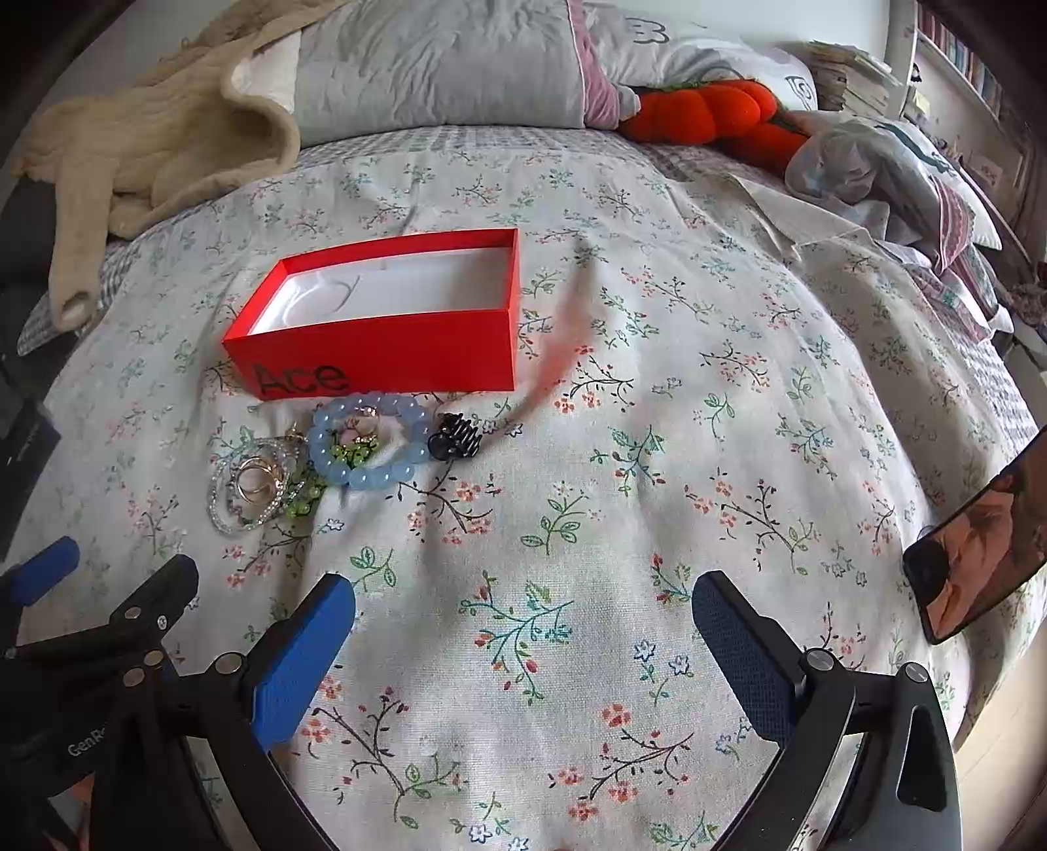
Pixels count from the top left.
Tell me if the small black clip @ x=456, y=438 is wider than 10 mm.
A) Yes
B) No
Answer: A) Yes
